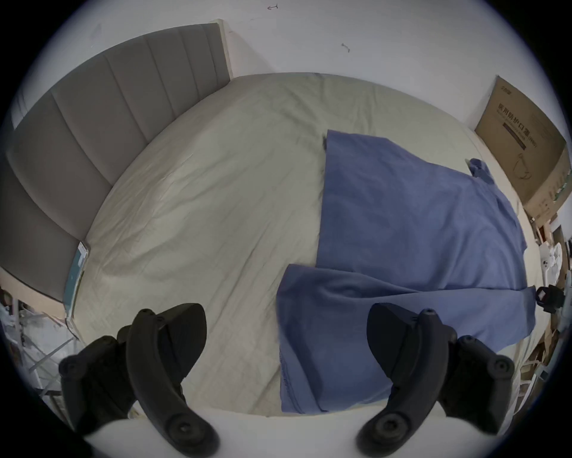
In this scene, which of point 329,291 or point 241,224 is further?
point 241,224

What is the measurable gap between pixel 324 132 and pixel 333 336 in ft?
1.047

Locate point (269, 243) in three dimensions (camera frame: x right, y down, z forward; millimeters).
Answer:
(-18, 15, 180)

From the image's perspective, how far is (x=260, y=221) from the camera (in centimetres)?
19.3

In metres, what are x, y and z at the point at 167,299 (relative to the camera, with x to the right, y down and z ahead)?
(-0.134, 0.079, 0.150)

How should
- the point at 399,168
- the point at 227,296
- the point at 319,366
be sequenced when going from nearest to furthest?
1. the point at 319,366
2. the point at 227,296
3. the point at 399,168

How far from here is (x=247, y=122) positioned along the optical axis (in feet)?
1.031

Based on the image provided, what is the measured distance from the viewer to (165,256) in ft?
0.577

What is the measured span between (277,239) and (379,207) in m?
0.131

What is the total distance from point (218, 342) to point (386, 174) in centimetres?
29.6

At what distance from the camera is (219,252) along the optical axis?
0.177m

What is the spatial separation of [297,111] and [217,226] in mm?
319

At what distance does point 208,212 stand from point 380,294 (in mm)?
222

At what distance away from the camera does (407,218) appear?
180 millimetres

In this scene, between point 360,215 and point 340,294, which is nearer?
point 340,294

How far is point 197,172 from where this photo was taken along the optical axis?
0.804 ft

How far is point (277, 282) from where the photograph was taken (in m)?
0.160

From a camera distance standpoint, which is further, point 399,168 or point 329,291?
point 399,168

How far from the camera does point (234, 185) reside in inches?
8.82

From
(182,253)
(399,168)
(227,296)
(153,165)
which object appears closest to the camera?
(227,296)

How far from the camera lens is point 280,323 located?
0.140 metres

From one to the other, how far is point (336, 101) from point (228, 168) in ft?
1.210

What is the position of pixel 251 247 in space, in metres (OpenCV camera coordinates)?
(-0.037, 0.019, 0.178)
